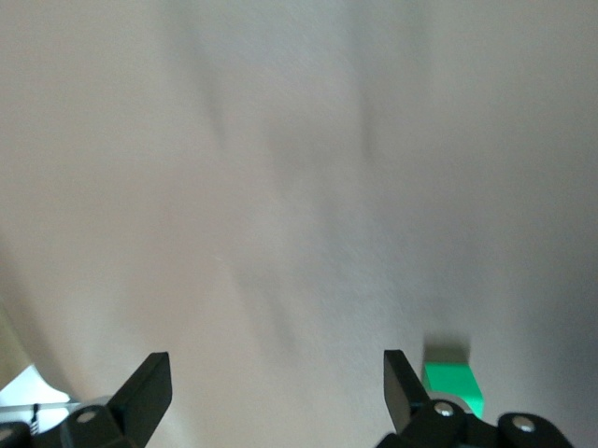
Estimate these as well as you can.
**hmm, the green cube... left of my hand or right?
A: left
B: right**
B

**by how far is the green cube above or below the gripper axis in the wrist cam image
A: up: 6.9 centimetres
B: down: 6.9 centimetres**
B

**What advance is still needed to bring the fingertips level with the green cube?
A: 18.3 centimetres
B: 10.1 centimetres**
B

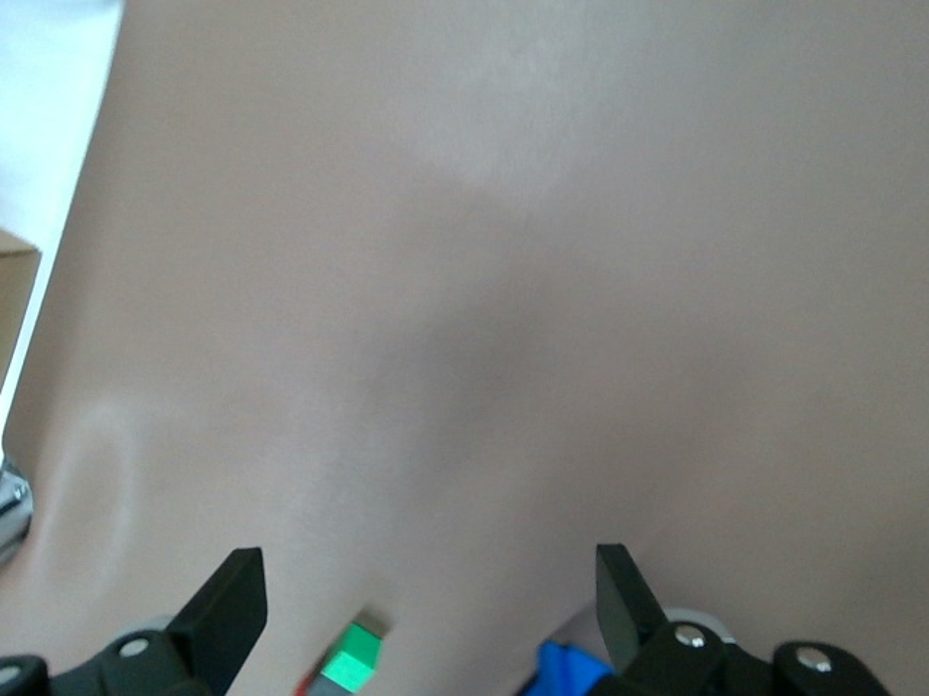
**hmm, the green cube... left of my hand or right?
A: left
B: right**
A

**by how far is the green cube above or below the gripper axis in the wrist cam image
A: down: 26.8 centimetres
B: up: 26.8 centimetres**
A

**What advance is still needed to bring the fingertips level with the green cube?
A: 60.9 centimetres
B: 31.8 centimetres**
B

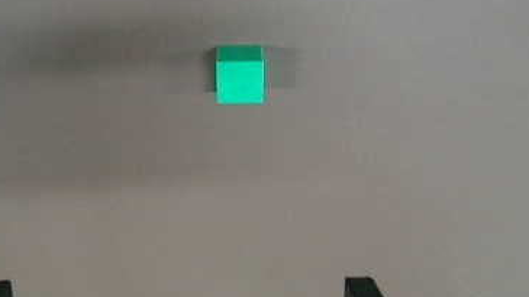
**hmm, the green cube... left of my hand or right?
A: right
B: left**
A

**by how far is the green cube above or below the gripper axis in the wrist cam image
A: up: 4.5 centimetres
B: down: 4.5 centimetres**
A

**What advance is still needed to bring the fingertips level with the green cube?
A: 26.5 centimetres
B: 13.0 centimetres**
A

